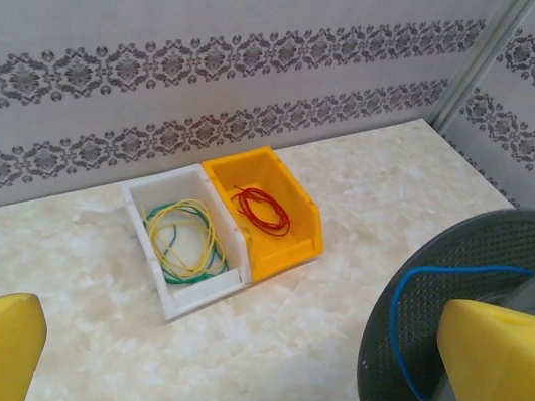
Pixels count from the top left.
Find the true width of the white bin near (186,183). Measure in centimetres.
11.9 centimetres

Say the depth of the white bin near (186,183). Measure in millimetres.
The white bin near (186,183) sits about 580 millimetres away.

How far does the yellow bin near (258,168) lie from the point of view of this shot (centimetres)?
Its depth is about 64.2 centimetres.

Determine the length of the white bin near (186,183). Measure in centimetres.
It's 18.6 centimetres long.

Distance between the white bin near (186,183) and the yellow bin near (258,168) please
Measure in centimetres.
Roughly 12.6 centimetres.

